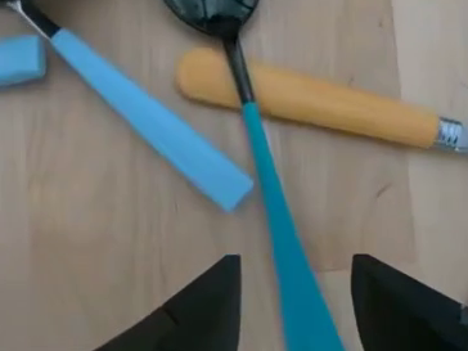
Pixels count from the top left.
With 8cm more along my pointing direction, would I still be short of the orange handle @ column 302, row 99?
No

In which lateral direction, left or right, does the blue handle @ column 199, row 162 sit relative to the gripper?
I'd say left.

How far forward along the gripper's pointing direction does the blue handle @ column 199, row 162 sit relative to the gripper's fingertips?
The blue handle @ column 199, row 162 is 4.2cm ahead.

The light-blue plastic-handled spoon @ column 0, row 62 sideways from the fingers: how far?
About 9.8cm left.

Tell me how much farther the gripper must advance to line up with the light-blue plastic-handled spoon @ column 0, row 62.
Still 5.2cm.

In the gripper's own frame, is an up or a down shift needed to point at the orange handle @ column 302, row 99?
The gripper should go up.

